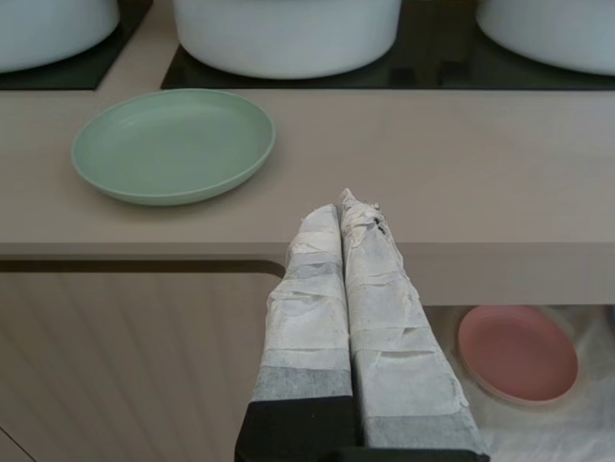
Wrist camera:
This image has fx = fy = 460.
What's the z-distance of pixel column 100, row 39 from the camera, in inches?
Roughly 25.7 inches from the viewpoint.
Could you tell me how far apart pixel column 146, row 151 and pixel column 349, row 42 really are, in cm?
The distance is about 28.1 centimeters.
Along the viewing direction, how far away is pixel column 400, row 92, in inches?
I'd say 22.7 inches.
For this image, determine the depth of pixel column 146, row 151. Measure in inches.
The depth is 18.9 inches.
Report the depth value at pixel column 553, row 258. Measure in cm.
Depth: 40.9 centimeters.
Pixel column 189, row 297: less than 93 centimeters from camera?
Yes
